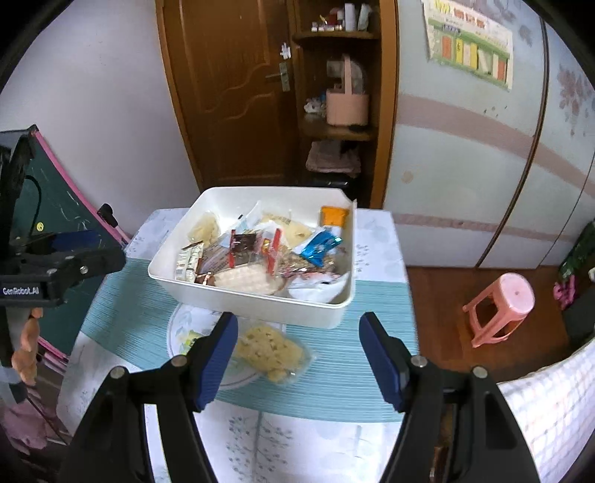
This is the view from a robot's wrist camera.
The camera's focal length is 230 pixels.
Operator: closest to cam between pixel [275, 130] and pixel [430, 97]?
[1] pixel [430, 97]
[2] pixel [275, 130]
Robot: 1
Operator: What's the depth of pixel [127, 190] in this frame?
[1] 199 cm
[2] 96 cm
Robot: 2
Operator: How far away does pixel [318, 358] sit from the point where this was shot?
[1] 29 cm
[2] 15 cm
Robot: 1
